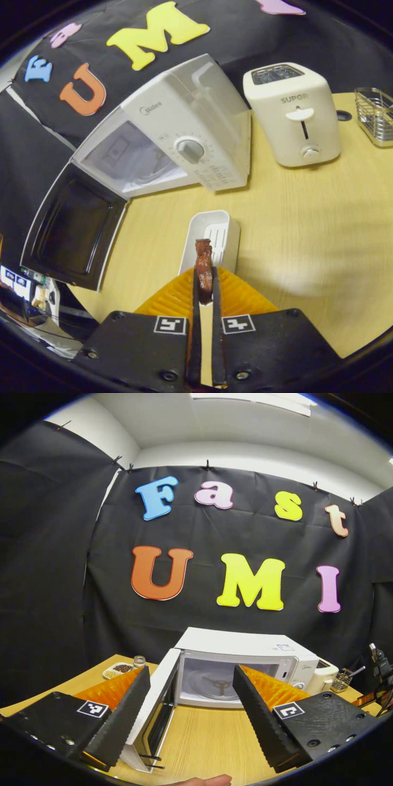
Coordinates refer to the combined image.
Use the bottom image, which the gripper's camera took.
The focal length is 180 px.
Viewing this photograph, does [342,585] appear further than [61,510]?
Yes

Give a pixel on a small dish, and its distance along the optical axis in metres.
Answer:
(118, 668), 0.564 metres

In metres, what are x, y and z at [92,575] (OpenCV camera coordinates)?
(-0.537, -0.083, 0.785)

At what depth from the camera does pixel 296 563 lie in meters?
0.805

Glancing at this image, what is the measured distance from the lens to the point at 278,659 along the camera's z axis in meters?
0.378

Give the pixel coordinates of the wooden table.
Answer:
[205, 742]

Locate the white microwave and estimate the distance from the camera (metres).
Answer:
(242,649), 0.426 metres

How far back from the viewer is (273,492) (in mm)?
858

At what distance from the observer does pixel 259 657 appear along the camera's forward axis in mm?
383

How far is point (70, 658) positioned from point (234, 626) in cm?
85.9

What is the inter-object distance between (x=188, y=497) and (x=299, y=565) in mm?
744

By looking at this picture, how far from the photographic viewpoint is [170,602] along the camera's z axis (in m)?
0.815

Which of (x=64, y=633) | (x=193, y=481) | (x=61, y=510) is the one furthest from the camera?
(x=193, y=481)

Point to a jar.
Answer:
(138, 660)

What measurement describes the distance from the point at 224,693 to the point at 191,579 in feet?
1.905

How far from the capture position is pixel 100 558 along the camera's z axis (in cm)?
79.8

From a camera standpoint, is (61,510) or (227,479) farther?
(227,479)

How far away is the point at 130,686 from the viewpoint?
0.318 ft

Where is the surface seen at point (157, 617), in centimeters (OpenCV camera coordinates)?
(-18.8, 14.9, 80.5)

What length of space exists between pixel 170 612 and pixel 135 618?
180 mm

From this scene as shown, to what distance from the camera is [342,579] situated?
736mm
